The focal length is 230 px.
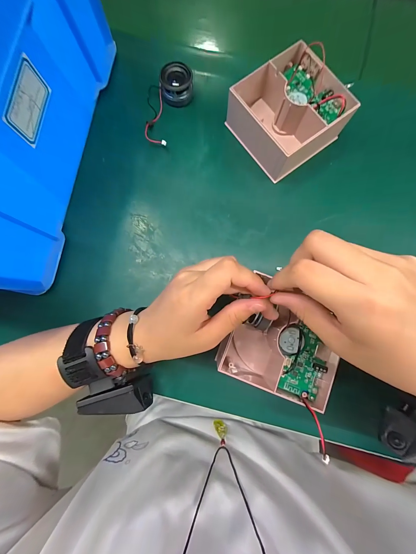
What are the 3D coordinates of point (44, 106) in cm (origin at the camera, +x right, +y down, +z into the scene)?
(-15.6, -16.3, 21.5)

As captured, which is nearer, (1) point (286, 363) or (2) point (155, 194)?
(1) point (286, 363)

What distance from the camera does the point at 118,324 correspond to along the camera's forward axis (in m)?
0.205

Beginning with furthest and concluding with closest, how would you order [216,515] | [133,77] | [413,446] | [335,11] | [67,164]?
[335,11] > [133,77] > [67,164] > [216,515] > [413,446]

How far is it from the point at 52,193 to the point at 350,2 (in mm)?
504

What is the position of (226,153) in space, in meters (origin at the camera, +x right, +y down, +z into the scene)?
(0.023, -0.155, 0.284)

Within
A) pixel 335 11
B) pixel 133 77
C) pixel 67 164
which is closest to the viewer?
pixel 67 164

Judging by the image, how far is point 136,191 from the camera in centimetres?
28.1

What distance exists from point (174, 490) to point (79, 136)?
1.270 feet

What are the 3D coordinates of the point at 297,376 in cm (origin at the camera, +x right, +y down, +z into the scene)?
(8.6, 9.6, 21.8)

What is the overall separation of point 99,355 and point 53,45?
0.956ft

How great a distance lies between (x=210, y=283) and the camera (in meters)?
0.152

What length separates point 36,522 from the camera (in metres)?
0.177

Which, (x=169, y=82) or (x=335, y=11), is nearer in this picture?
(x=169, y=82)

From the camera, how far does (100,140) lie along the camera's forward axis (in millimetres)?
279

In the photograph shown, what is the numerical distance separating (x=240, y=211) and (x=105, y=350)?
8.13 inches

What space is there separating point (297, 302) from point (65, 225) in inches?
10.67

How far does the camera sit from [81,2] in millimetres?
232

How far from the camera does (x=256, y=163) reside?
0.281 m

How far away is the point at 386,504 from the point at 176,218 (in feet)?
1.148

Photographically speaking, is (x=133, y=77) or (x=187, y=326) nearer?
(x=187, y=326)

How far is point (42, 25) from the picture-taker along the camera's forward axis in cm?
19.7

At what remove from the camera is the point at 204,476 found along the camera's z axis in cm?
22.7
